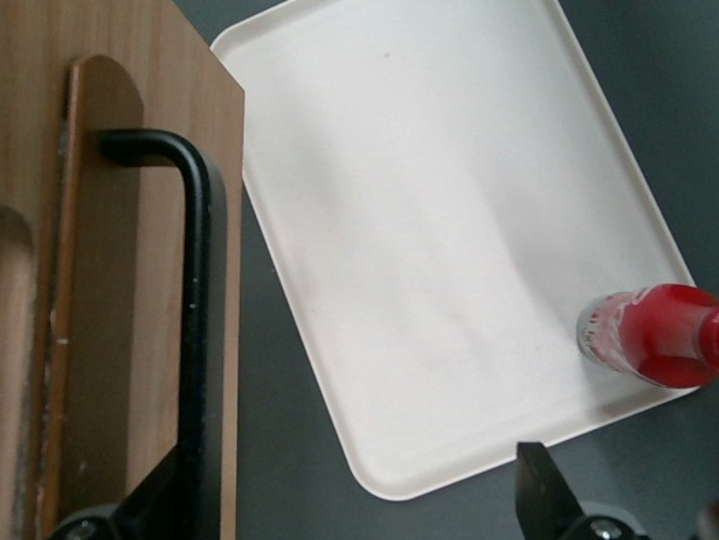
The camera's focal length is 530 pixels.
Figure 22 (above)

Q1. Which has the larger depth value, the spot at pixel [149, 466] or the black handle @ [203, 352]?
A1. The spot at pixel [149, 466]

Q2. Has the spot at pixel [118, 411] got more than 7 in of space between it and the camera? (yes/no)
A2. No

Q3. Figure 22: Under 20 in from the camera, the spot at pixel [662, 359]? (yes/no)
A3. Yes

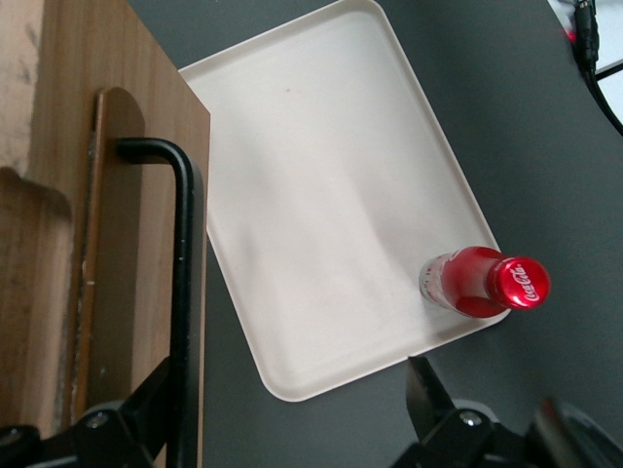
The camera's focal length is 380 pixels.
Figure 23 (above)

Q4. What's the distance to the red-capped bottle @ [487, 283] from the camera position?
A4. Roughly 8.5 in

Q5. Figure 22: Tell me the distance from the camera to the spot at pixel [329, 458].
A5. Roughly 15.4 in

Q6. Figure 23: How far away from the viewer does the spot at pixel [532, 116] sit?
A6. Roughly 15.5 in

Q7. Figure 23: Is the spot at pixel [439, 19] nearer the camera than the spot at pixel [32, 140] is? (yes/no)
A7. No

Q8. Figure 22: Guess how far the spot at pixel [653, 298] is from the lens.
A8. Roughly 9.8 in

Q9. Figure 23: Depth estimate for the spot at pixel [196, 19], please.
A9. Roughly 17.4 in

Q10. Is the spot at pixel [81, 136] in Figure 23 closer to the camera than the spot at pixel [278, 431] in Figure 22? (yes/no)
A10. Yes

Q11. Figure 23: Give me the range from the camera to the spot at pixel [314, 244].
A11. Roughly 15.7 in

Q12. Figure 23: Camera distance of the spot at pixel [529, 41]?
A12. Roughly 15.9 in

